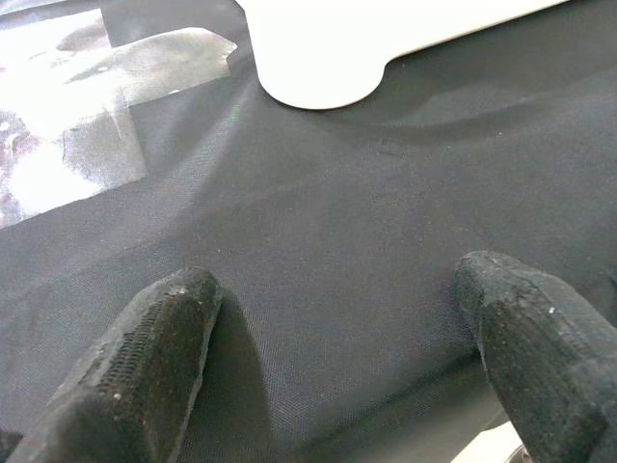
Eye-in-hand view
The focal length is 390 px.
[request] Is distance camera to pixel column 335, row 122 smaller than 10 centimetres? Write 1 for yes and 0 for no.
[reply] 0
[request] ok so pixel column 443, row 105 and pixel column 176, row 318, which one is further away from the camera in this shot
[reply] pixel column 443, row 105
[request] Is pixel column 144, row 314 nearer to the camera than pixel column 75, row 248, or the other way round?
[reply] pixel column 144, row 314
[request] Need to know if pixel column 415, row 192 is further from the camera than pixel column 505, row 69. Write 1 for yes and 0 for no.
[reply] 0
